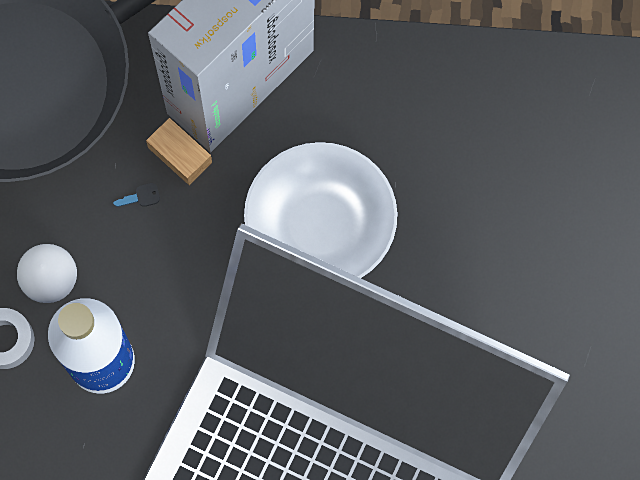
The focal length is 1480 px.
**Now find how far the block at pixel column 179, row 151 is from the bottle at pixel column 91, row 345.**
approx. 0.27 metres

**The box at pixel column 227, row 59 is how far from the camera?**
approx. 1.35 metres

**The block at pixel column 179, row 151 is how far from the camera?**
approx. 1.49 metres

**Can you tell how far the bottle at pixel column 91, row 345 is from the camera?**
approx. 1.31 metres

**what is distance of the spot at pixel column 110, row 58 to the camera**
approx. 1.52 metres

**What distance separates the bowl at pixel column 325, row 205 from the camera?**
approx. 1.49 metres

